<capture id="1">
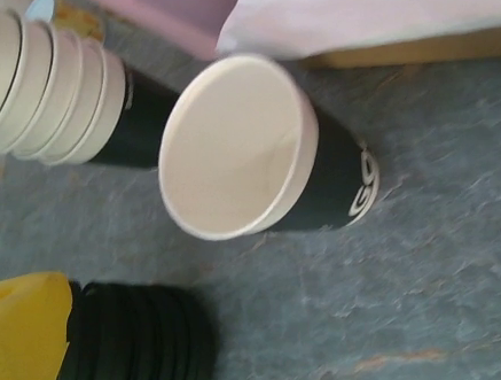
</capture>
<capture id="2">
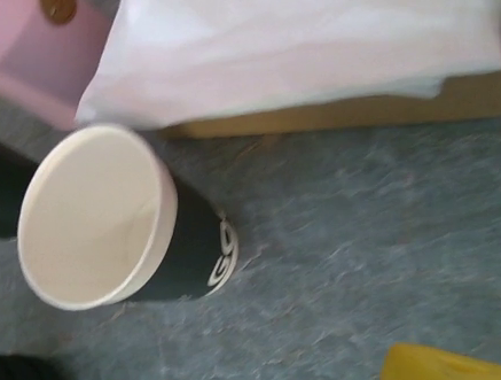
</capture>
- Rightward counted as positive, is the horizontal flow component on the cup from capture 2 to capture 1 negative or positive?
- positive
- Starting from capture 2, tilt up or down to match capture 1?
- down
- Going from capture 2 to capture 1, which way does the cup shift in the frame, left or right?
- right
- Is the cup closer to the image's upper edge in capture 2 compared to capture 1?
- no
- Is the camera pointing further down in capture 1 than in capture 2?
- yes
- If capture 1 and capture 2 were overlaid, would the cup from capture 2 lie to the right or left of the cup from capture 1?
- left
